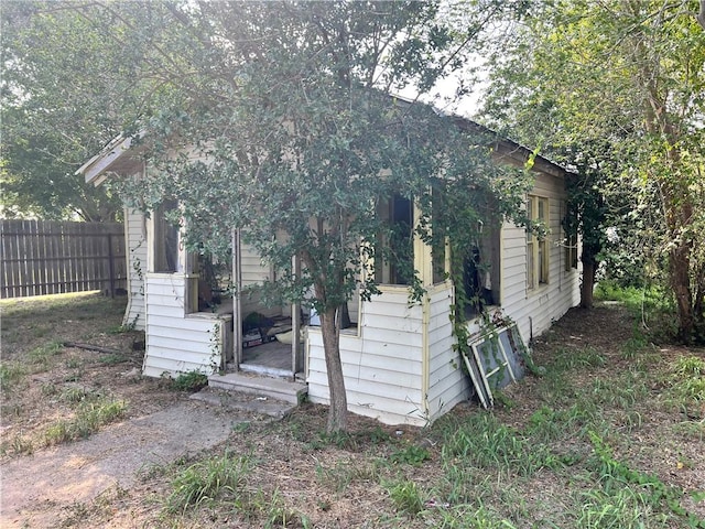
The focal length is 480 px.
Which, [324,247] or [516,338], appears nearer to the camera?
[324,247]

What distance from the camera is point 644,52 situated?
5.89m

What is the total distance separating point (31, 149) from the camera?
10.3 meters

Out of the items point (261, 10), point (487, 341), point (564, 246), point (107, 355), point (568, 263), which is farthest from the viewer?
point (568, 263)

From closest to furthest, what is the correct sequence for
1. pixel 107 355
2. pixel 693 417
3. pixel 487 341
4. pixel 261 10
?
pixel 261 10 < pixel 693 417 < pixel 487 341 < pixel 107 355

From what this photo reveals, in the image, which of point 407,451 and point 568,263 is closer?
point 407,451

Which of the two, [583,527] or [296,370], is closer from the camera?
[583,527]

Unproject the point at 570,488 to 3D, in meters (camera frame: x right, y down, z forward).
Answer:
(1.42, 1.46, 3.12)

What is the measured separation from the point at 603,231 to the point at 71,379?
353 inches

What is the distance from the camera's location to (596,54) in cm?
592

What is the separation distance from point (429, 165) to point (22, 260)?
10187 mm

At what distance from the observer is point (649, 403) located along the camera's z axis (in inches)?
186

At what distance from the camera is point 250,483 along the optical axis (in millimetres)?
3246

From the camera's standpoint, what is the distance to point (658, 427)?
4.18 m

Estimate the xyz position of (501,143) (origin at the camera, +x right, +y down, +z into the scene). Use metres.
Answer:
(1.60, -1.29, 5.11)

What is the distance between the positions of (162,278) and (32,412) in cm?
193

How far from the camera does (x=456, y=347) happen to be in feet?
16.1

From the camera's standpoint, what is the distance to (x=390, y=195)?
3.53 meters

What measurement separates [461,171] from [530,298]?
4530 mm

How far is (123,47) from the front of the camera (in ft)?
12.7

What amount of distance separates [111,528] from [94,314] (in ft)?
27.2

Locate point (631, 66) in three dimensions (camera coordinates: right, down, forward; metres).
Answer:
(3.44, -2.43, 5.88)

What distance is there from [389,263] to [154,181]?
1.92 metres
